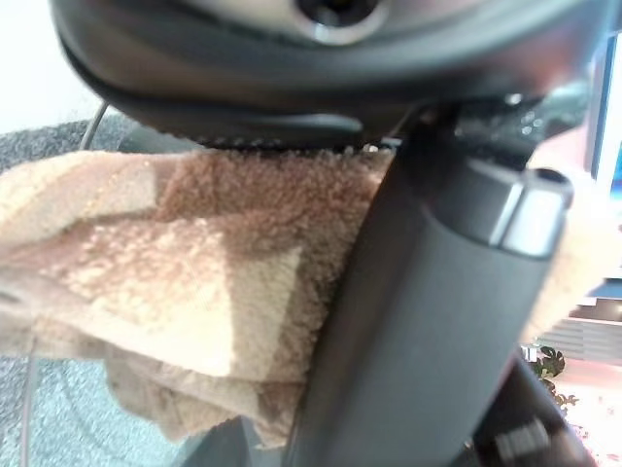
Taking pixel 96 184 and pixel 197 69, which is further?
pixel 96 184

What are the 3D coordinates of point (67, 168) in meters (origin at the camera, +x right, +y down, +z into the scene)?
(-0.075, -0.022, 0.085)

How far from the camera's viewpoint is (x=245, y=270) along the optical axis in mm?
78

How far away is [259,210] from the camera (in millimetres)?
81

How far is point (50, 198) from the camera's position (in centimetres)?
8.0

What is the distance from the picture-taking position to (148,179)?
8.3 cm

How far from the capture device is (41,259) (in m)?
0.078

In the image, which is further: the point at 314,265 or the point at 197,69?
the point at 314,265

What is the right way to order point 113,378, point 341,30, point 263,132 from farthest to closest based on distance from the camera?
point 113,378
point 263,132
point 341,30

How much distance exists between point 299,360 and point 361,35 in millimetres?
74

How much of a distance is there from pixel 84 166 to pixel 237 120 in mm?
57

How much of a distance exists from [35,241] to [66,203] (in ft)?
0.043

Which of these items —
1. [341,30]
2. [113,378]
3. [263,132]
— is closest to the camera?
[341,30]

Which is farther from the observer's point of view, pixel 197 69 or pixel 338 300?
pixel 338 300

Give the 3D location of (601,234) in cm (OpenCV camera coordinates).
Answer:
(7.2, -0.3, 7.7)

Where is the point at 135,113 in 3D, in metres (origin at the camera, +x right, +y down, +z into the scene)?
(-0.039, -0.027, 0.060)

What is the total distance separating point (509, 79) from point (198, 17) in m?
0.050

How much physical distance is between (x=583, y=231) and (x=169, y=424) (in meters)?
0.136

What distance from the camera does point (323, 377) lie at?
7.2 centimetres

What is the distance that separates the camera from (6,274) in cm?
7.6

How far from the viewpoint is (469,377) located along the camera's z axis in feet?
0.202

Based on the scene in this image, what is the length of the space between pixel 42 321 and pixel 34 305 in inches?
0.44

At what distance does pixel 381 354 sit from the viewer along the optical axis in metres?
0.061
